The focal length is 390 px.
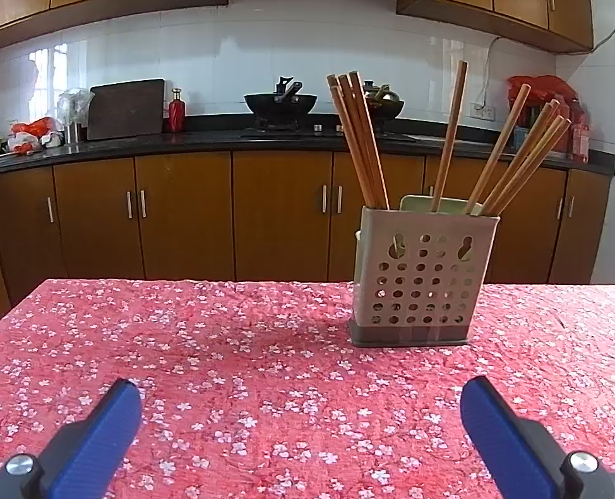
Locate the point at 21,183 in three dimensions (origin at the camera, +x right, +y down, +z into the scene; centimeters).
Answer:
(-118.8, -29.7, 128.2)

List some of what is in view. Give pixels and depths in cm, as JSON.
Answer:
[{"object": "table", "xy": [241, 495], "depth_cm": 20.5}, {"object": "beige perforated plastic utensil holder", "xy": [424, 284], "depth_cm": 35.5}]

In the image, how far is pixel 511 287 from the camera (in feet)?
1.715

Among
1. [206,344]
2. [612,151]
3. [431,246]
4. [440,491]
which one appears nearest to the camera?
[440,491]

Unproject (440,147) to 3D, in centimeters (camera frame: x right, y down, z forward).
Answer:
(53.4, -41.5, 146.9)

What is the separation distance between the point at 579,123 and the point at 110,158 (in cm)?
218.1

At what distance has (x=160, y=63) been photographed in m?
1.715

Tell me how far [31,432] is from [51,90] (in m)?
2.132

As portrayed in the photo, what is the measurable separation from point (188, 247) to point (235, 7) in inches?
48.97

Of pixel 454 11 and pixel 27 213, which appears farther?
pixel 454 11

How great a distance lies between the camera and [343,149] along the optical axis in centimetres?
141.7

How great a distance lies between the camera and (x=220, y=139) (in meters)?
1.417

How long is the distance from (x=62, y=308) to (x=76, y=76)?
6.097 feet

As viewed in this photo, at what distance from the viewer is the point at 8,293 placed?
4.671ft

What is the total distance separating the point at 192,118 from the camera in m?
1.808

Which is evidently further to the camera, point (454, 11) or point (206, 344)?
point (454, 11)

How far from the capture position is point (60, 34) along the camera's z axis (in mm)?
1570

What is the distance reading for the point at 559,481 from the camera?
0.186 ft
